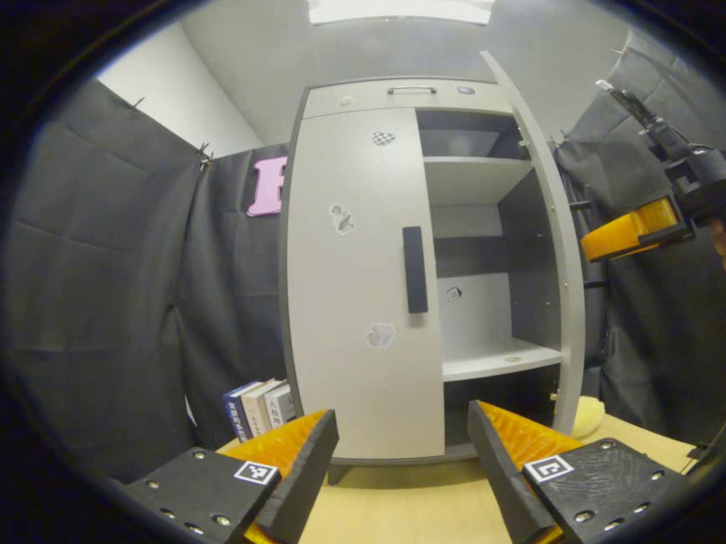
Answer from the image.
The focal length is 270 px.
> Find the distance between the shelves at pixel <501, 358> and the camera.
About 46.7 centimeters.
> The grey double-door shoe cabinet at pixel <400, 100> from the shelves at pixel <501, 358>, distance?
About 69.4 centimeters.
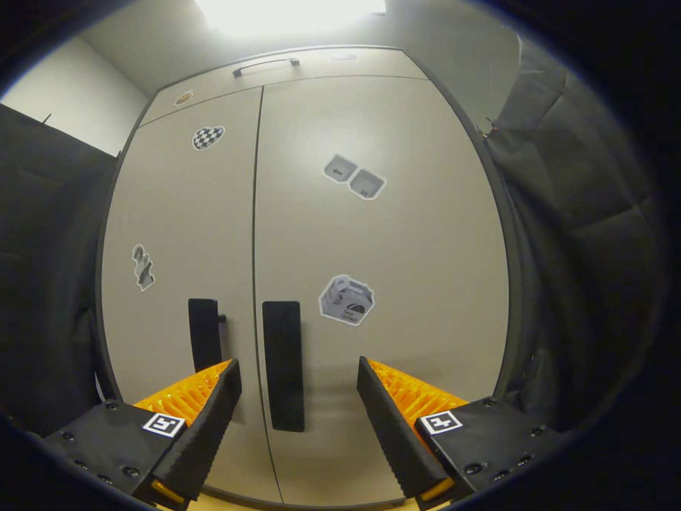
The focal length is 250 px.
> Find the distance between the spot at pixel <456, 222> and the camera.
About 21.2 centimeters.
> The cabinet at pixel <304, 233> from the spot at pixel <217, 192>, distance?
About 11.4 centimeters.
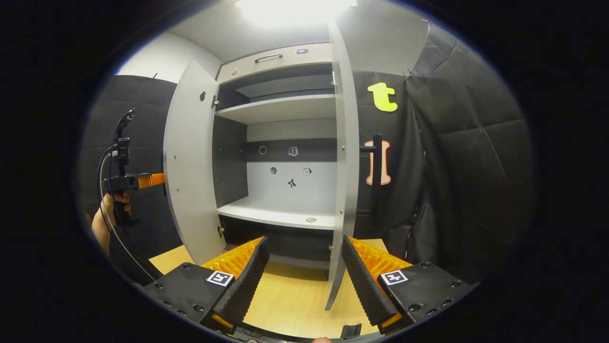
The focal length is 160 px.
> Find the distance between the shoe cabinet at pixel <280, 143> and the camera.
About 75.0 centimeters.
> The spot at pixel <387, 175> from the shoe cabinet at pixel <280, 143>, distance?
About 70.5 centimeters.
